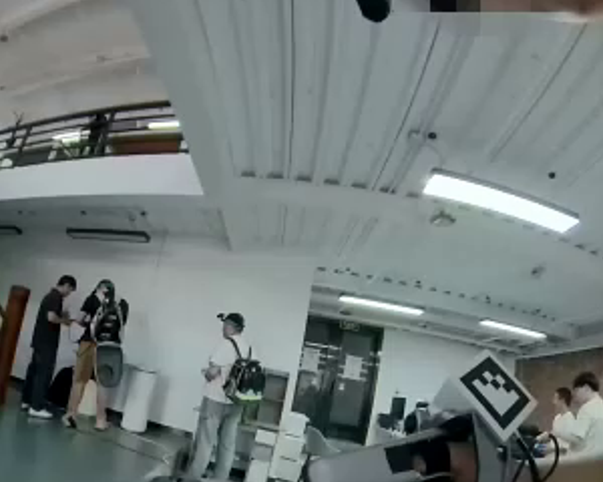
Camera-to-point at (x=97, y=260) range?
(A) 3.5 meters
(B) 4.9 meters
A
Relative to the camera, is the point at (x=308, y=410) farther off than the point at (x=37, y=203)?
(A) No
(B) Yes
B
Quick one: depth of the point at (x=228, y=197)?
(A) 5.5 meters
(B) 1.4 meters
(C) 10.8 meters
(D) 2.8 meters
D
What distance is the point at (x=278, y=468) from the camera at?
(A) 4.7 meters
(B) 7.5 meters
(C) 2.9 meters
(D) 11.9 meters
C
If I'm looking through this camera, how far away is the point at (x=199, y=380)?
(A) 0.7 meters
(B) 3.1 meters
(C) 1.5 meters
B
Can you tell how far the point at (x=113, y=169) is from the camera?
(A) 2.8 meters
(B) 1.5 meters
A
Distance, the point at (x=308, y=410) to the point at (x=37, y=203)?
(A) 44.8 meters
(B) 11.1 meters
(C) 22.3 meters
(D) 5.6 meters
D
